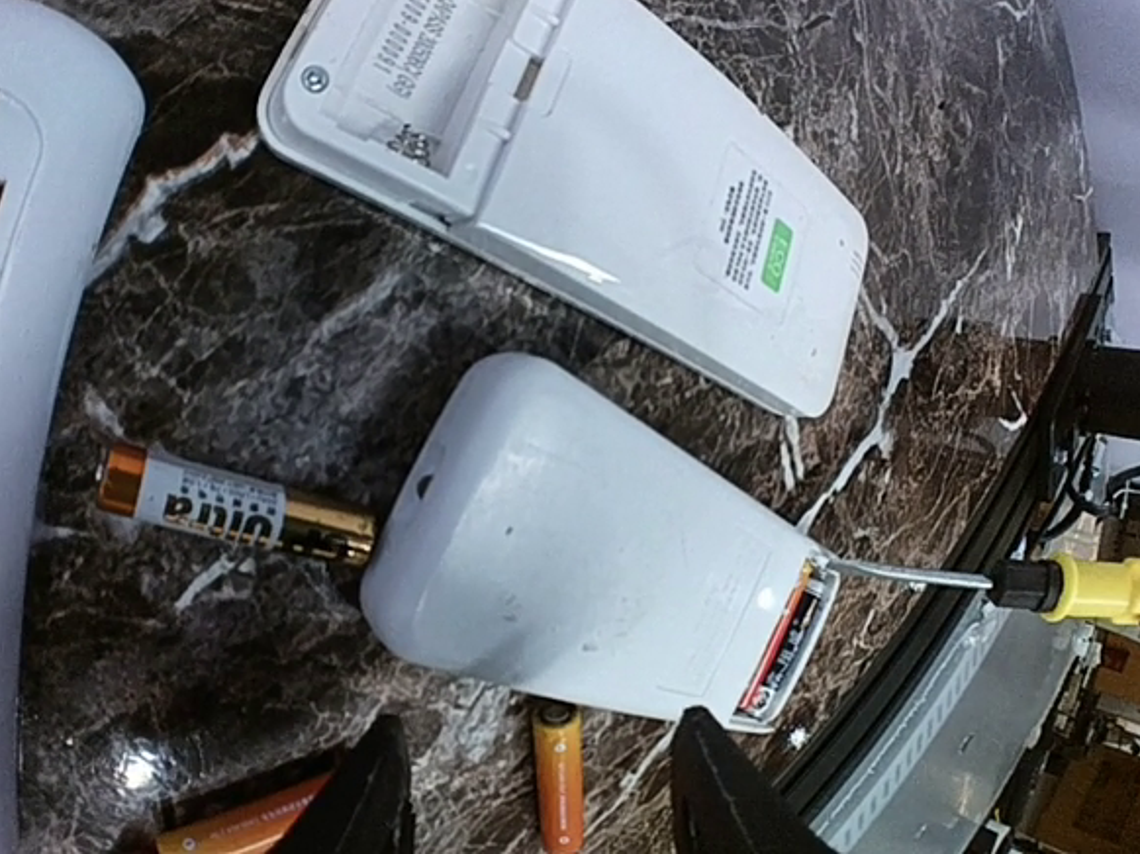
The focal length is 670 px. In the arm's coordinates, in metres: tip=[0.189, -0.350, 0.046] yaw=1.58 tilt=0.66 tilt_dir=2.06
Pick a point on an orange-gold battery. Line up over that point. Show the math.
Orange-gold battery: at (555, 721)
Where the gripper would land: (487, 694)
Error right in the image ≈ 0.022 m
Error up in the image ≈ -0.020 m
Image right, in the arm's axes = (cos(yaw), sin(yaw)) = (cos(1.58), sin(1.58)) = (-0.009, 1.000)
Image up, in the arm's axes = (-sin(yaw), cos(yaw)) = (-1.000, -0.009)
Move = error right × image right + error up × image up = 0.022 × (-0.009, 1.000) + (-0.020) × (-1.000, -0.009) = (0.020, 0.022) m
New position = tip + move = (0.189, -0.350) + (0.020, 0.022) = (0.209, -0.328) m
Distance to move = √(0.020² + 0.022²) = 0.030 m
Lined up before moving (within 0.02 m)? 0.030 ≥ 0.02, so no
